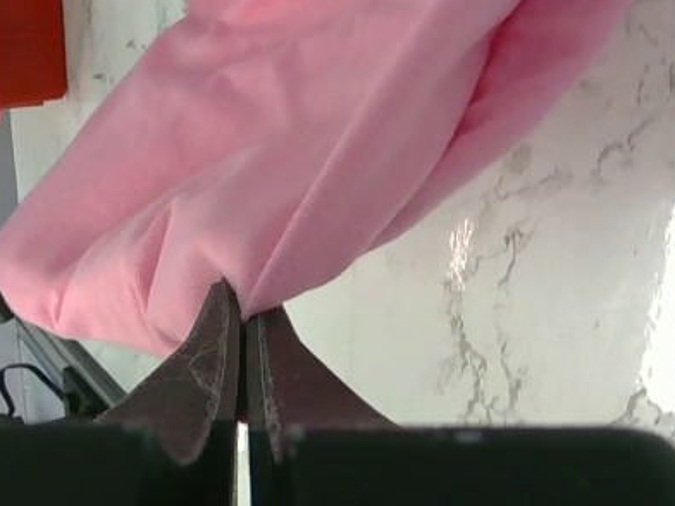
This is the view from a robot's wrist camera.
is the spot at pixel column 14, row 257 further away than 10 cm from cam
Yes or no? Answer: Yes
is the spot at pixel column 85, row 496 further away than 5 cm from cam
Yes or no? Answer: No
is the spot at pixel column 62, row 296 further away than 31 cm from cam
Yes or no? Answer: No
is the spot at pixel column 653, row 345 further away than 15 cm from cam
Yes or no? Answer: Yes
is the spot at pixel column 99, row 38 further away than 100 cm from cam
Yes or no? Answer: No
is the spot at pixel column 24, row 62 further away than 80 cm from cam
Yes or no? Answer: No
